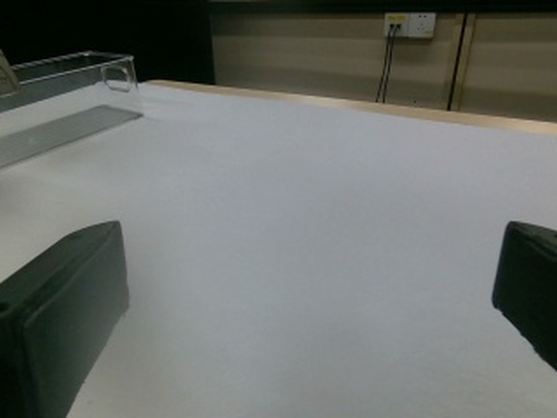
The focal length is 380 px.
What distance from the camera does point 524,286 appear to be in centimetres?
8.5

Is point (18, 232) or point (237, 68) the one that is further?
point (237, 68)

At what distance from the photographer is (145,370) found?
170mm

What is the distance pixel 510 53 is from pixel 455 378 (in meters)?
1.457

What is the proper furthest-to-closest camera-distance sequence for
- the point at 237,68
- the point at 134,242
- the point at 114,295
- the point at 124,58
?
the point at 237,68, the point at 124,58, the point at 134,242, the point at 114,295

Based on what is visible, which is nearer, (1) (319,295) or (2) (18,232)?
(1) (319,295)

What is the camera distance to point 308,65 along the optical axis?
160.7cm

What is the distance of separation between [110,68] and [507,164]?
413 millimetres

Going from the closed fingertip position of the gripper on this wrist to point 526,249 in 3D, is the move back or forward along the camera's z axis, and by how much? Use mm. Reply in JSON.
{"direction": "back", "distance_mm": 29}

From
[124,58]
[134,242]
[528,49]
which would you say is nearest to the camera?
[134,242]

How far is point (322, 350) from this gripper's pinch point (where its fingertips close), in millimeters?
86

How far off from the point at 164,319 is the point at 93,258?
0.131m

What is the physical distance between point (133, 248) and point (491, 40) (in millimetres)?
1455

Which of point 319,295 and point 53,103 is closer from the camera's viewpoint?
point 319,295

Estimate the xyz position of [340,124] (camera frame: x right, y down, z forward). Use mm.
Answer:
(68, -92, 415)

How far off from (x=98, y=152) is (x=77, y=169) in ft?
0.131

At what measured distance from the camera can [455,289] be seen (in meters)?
0.200

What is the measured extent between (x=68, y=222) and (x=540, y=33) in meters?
1.488

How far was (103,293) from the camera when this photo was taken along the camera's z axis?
7.9 cm

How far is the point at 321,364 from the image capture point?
6.60 inches

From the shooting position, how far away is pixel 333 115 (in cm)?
43.7

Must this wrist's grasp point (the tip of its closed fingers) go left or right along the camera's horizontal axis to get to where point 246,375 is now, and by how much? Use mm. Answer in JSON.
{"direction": "left", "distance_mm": 22}

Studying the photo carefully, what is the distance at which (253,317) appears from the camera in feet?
0.632

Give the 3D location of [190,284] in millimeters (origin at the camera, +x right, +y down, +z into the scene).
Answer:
(-50, 43, 216)

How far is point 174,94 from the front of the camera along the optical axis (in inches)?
21.95

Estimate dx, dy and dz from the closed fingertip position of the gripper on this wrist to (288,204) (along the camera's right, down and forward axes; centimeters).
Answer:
(-0.1, -1.0, 17.0)

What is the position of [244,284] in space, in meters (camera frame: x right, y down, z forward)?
(-0.019, 0.043, 0.213)
